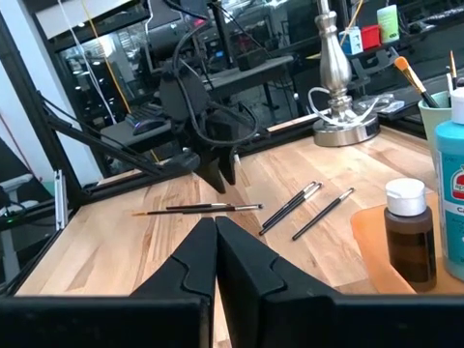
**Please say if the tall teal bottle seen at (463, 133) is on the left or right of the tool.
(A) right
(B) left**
A

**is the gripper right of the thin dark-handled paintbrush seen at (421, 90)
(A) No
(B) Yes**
A

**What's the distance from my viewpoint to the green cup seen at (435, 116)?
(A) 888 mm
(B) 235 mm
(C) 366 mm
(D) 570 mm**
C

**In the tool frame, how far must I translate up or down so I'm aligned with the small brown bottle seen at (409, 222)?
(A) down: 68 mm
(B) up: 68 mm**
A

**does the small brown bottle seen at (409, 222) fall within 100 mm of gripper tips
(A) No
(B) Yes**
A

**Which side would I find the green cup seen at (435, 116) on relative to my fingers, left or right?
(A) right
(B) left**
A

